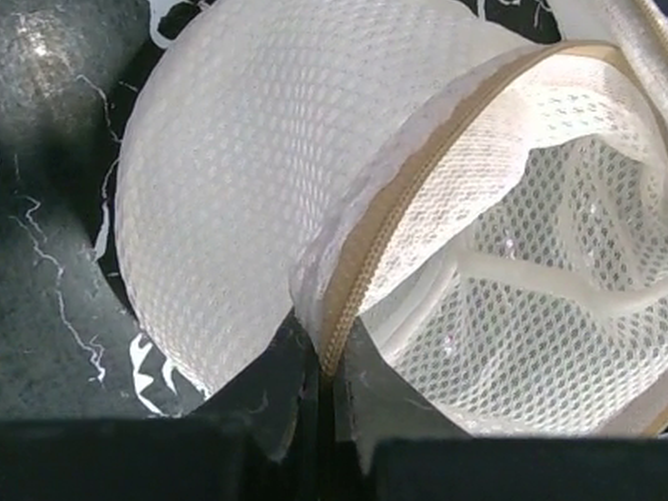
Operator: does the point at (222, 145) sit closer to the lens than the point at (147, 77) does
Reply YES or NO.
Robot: YES
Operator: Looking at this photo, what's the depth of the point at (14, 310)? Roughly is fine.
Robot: roughly 21 centimeters
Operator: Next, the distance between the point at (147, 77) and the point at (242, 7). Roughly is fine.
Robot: roughly 4 centimeters
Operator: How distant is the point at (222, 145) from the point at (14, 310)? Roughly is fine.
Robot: roughly 9 centimeters
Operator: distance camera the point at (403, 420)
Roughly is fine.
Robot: roughly 8 centimeters
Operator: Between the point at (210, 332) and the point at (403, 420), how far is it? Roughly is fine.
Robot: roughly 9 centimeters
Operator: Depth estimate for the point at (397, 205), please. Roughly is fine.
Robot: roughly 12 centimeters
